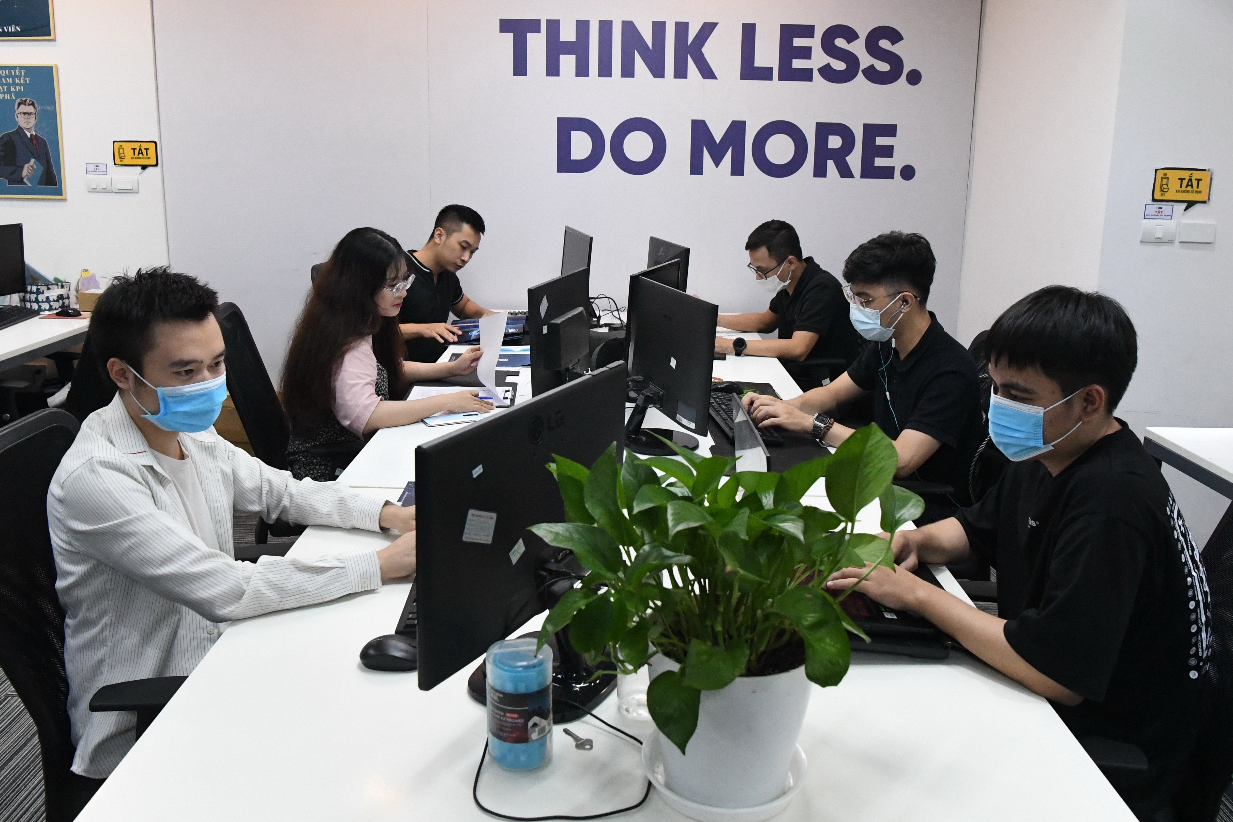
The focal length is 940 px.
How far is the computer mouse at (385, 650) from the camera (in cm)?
142.3
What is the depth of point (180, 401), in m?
1.432
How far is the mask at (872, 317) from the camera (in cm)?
222.0
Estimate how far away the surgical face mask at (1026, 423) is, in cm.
137.0
